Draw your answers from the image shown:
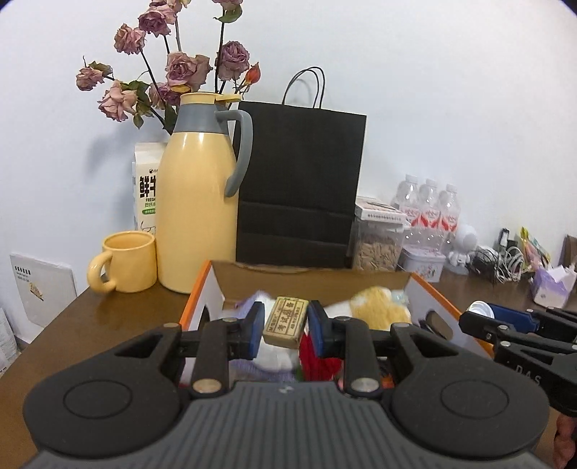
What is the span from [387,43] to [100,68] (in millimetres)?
672

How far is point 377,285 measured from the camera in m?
0.416

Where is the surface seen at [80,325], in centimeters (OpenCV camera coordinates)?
(-28.8, 11.7, 28.0)

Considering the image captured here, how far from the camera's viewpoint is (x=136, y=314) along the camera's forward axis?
1.107 ft

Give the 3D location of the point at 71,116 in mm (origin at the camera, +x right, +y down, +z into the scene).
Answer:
(-636, -367, 538)

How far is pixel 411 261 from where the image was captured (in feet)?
1.803

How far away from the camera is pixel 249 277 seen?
390 mm

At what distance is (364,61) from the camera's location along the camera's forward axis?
0.532 metres

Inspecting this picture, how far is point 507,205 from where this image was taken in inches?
25.61

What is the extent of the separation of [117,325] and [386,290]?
36.0 cm

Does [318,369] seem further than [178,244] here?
No

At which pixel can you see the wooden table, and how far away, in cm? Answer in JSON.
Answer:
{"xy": [108, 318], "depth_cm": 31.3}

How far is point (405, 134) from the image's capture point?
591 mm

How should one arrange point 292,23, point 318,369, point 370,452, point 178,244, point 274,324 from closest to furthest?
point 370,452
point 274,324
point 318,369
point 178,244
point 292,23

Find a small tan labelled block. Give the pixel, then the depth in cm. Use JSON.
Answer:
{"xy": [286, 321], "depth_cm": 13.5}

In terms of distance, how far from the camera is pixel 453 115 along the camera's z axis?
57.1cm

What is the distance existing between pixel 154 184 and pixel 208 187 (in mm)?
153

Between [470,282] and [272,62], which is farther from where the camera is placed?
[470,282]

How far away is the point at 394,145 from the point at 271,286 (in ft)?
1.526
